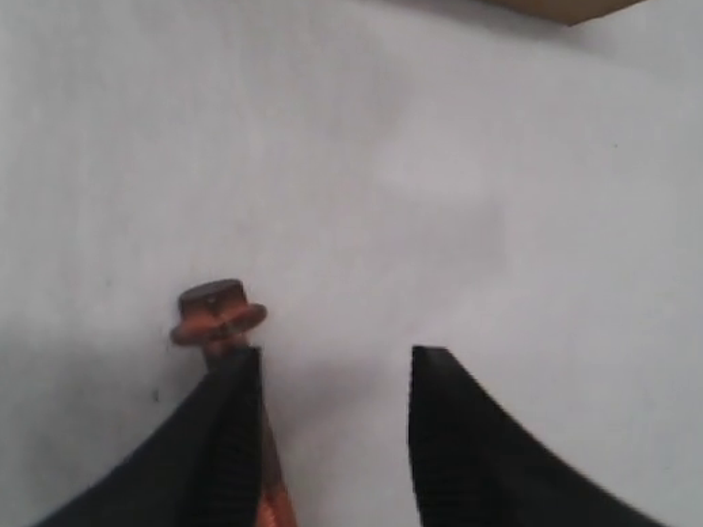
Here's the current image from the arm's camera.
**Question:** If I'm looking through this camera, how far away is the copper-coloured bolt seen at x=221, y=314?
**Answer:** Approximately 5.2 in.

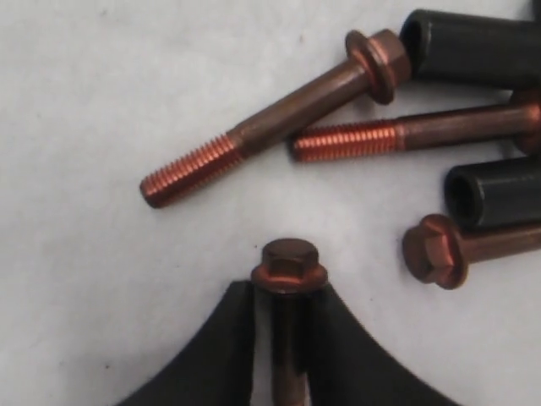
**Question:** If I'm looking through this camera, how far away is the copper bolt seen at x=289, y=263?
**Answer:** Approximately 4.0 in.

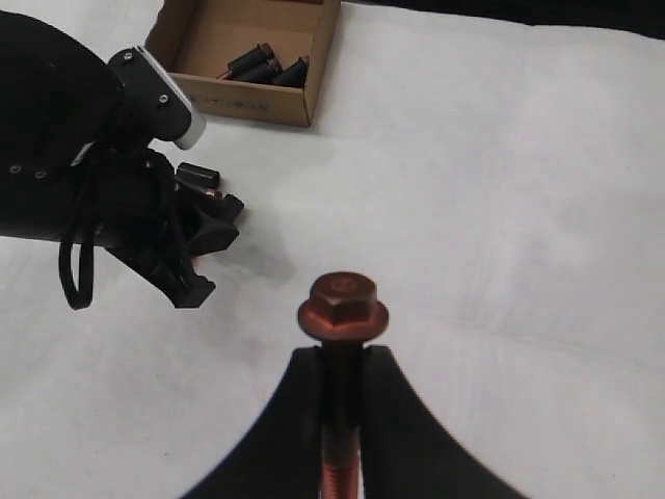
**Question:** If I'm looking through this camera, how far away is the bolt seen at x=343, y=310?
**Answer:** Approximately 3.9 in.

